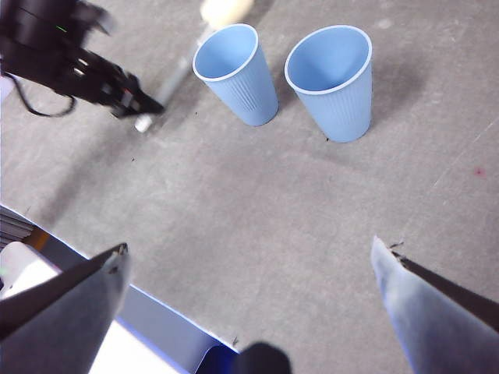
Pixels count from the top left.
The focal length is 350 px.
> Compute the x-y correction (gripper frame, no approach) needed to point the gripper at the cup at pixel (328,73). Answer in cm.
right by 8.2 and up by 4.7
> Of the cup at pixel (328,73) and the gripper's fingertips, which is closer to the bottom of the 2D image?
the gripper's fingertips
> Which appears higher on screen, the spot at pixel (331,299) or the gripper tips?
the gripper tips
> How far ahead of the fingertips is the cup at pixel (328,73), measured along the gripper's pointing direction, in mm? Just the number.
294
